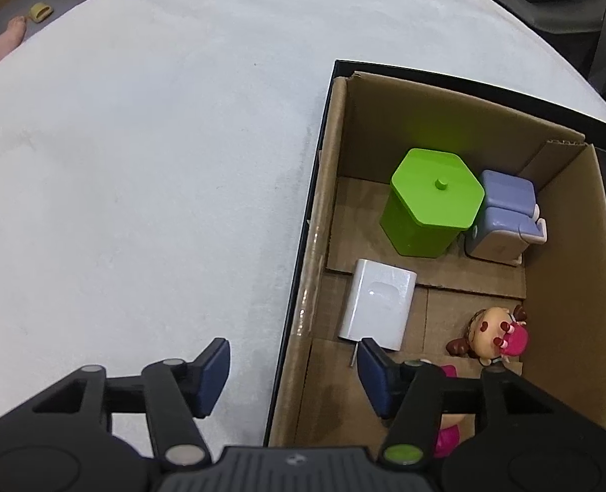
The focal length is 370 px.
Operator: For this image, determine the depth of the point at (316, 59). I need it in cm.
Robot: Close to 30.9 cm.
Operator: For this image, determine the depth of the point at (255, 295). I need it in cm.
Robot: Close to 23.0 cm.
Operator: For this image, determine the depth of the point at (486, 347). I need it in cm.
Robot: Close to 18.4 cm.
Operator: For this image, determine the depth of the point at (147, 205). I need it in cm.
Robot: Close to 25.9 cm.
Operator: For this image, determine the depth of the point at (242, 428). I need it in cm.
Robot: Close to 20.1 cm.
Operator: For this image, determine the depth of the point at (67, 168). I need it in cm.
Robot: Close to 28.0 cm.
